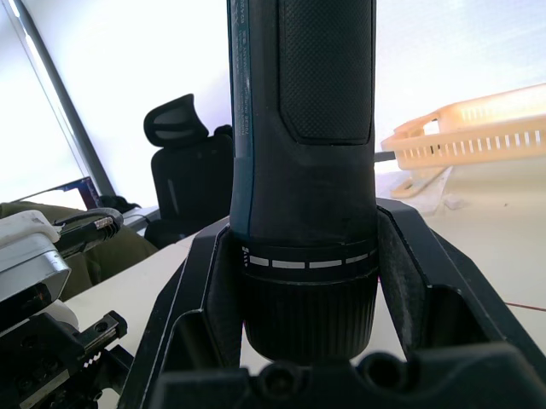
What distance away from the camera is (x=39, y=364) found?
0.436ft

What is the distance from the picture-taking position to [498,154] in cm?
40.4

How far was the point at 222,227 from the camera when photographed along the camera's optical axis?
8.7 centimetres

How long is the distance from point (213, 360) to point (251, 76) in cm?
5.8

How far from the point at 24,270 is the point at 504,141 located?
461 mm

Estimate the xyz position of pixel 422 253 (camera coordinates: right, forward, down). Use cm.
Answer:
(2.9, 6.5, 1.0)

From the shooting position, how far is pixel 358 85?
0.237 ft

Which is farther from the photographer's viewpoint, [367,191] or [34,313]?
[34,313]

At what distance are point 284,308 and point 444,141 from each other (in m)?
0.44

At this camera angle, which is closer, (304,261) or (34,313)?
(304,261)

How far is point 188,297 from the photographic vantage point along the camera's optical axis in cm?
6.3

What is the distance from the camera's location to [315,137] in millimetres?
71

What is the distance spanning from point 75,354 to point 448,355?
5.78 inches

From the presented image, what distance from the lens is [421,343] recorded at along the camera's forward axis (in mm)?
63

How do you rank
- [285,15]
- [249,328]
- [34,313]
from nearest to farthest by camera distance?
[285,15] → [249,328] → [34,313]

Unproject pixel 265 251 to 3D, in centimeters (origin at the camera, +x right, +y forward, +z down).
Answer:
(-0.2, 7.7, 1.1)

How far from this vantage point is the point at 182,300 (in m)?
0.06

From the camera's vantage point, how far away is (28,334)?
13.4 centimetres

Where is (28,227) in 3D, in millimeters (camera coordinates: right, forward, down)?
(-82, 109, 8)

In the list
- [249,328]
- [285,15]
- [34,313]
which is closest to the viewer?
[285,15]

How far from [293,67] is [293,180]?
0.02 m

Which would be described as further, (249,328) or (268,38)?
(249,328)

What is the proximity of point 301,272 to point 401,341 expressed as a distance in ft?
0.09
